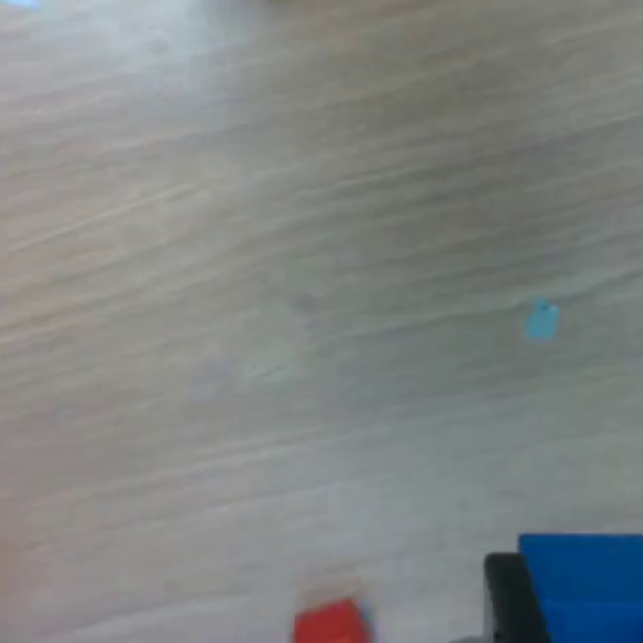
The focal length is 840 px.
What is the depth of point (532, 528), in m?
0.339
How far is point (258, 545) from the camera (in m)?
0.340
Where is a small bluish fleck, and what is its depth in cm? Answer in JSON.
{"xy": [540, 318], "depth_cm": 30.9}
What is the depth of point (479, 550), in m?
0.342
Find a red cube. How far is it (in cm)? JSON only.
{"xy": [331, 623], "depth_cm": 33.8}
